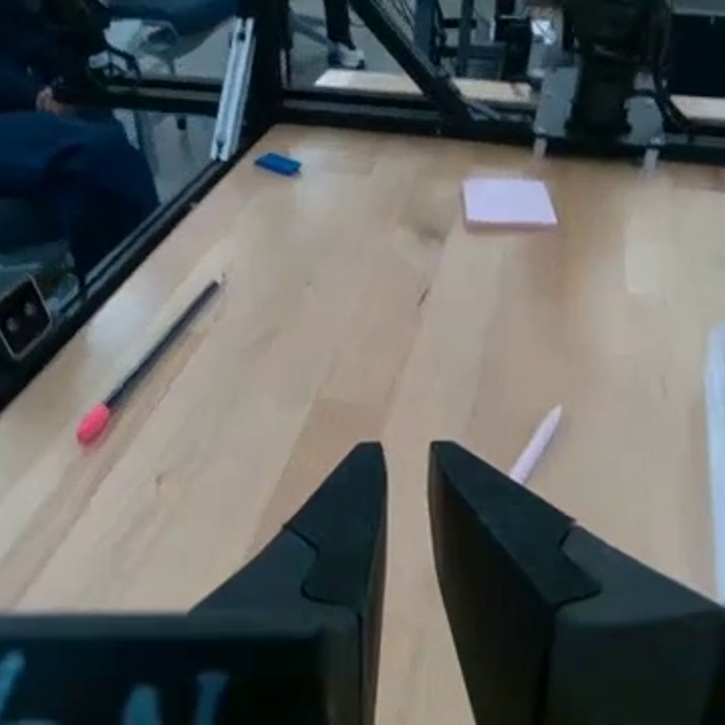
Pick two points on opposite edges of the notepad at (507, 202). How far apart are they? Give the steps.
Real span: about 7.8 cm
Opposite edges: (464, 202), (550, 202)
Span in the image = 550 - 464 = 86 px
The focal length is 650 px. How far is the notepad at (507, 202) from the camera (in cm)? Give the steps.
Depth = focal length * real span / span in the image = 650 * 7.8 / 86 = 59.0 cm
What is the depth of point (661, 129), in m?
0.654
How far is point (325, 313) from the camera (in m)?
0.481
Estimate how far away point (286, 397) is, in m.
0.415
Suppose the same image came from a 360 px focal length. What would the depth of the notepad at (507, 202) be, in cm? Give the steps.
Depth = focal length * real span / span in the image = 360 * 7.8 / 86 = 32.7 cm
